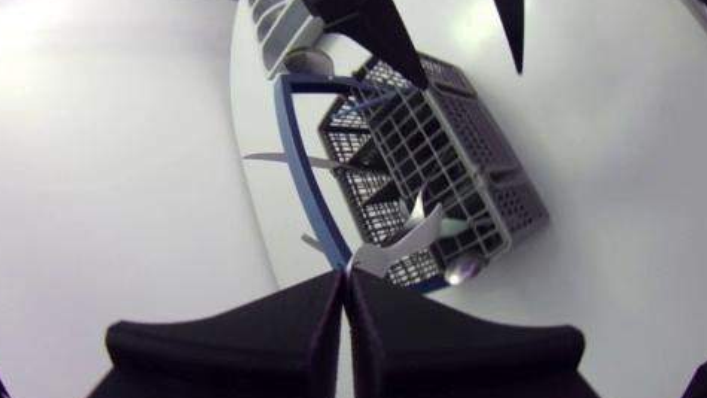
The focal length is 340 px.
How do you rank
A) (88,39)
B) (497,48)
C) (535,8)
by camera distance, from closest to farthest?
(535,8) < (497,48) < (88,39)

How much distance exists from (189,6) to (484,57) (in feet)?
3.930

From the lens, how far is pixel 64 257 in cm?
50.8

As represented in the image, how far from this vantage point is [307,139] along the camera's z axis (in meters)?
0.618

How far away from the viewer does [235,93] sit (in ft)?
2.865

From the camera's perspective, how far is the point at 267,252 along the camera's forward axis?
2.687 ft

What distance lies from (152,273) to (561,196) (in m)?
0.742

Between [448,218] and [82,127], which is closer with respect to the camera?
[448,218]

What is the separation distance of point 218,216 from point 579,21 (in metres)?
0.807

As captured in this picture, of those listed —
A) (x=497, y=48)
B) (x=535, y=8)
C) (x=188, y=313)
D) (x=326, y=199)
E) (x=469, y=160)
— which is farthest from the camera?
(x=188, y=313)

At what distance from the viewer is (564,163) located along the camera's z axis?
0.943 feet

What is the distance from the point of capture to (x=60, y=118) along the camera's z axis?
1.977ft

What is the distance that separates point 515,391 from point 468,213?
0.225 metres

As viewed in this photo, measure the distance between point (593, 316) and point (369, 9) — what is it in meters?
0.345

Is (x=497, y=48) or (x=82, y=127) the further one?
(x=82, y=127)

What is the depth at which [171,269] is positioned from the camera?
659 mm

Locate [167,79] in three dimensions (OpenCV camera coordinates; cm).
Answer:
(-55.9, -35.5, 85.9)

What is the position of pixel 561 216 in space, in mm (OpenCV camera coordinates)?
(210, 20, 294)

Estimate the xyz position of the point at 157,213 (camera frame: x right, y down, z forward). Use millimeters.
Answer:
(-456, 38, 691)

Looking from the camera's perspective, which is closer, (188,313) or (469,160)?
(469,160)

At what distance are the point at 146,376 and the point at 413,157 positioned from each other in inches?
10.57

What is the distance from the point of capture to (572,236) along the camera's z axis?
28.6 cm

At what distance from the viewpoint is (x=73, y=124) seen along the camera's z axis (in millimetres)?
625
